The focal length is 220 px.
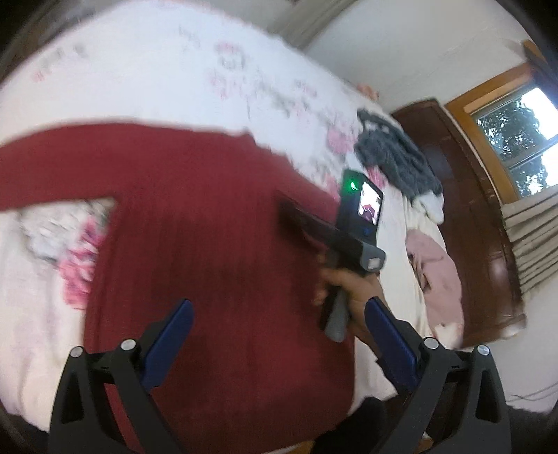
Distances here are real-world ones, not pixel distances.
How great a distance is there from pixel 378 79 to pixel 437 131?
836 mm

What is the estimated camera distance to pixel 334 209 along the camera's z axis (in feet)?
1.698

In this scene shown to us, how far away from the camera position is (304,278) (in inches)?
15.21

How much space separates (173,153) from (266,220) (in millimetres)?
206

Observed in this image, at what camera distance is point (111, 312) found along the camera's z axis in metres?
0.183

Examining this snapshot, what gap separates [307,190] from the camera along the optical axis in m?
0.486

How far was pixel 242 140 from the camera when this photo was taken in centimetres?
43.2

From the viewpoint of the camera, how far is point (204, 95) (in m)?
0.433

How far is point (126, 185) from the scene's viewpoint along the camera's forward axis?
24.3 centimetres

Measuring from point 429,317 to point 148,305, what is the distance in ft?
2.945

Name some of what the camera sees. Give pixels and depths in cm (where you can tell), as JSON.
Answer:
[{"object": "pale pink garment", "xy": [436, 269], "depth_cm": 68.2}, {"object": "floral bed sheet", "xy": [146, 70]}, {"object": "window", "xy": [520, 139]}, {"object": "dark wooden cabinet", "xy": [478, 223]}, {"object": "grey knit garment", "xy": [394, 153], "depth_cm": 81.8}, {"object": "dark red ribbed knit sweater", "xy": [195, 223], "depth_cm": 29.7}]

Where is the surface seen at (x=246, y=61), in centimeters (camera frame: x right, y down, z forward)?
(-12.6, -67.6, 60.7)

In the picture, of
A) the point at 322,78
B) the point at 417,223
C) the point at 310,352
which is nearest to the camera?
the point at 310,352

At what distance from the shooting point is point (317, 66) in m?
1.007

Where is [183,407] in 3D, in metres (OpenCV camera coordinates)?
(-0.123, 0.217, 0.190)

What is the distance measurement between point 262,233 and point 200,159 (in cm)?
17.3

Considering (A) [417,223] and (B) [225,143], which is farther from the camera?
(A) [417,223]

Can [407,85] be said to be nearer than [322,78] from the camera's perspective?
No
